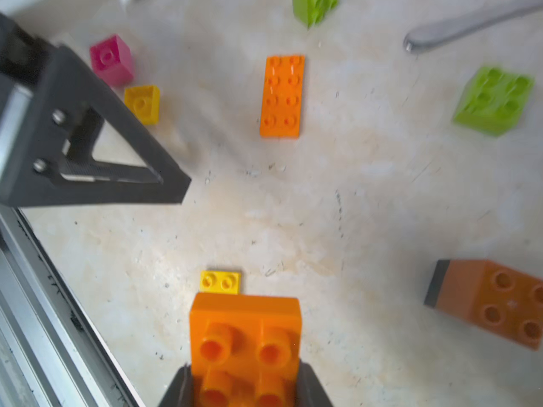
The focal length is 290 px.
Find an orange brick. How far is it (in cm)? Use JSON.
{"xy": [245, 329], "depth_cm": 8.0}
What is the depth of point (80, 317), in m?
0.265
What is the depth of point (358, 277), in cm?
20.8
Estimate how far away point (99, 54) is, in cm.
26.8
